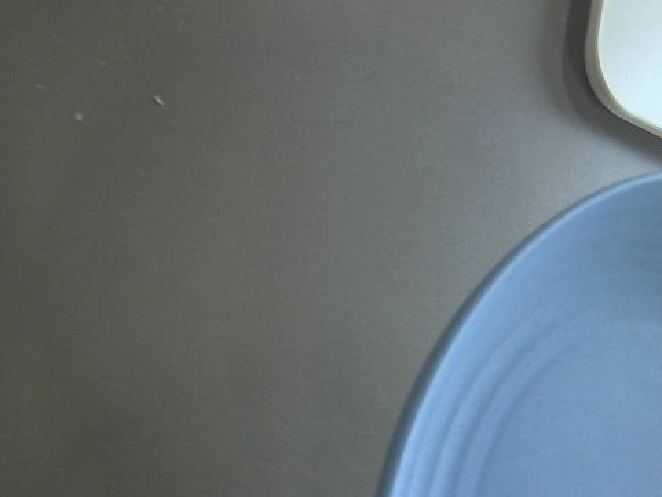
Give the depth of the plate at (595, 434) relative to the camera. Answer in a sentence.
The camera is separated from the plate at (595, 434) by 18 cm.
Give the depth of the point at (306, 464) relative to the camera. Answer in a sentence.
The camera is separated from the point at (306, 464) by 26 cm.
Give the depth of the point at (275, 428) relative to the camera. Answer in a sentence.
The camera is separated from the point at (275, 428) by 25 cm.
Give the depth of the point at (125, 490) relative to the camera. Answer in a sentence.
The camera is separated from the point at (125, 490) by 22 cm.
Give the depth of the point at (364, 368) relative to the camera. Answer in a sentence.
The camera is separated from the point at (364, 368) by 27 cm.
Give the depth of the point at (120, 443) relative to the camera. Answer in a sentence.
The camera is separated from the point at (120, 443) by 22 cm.
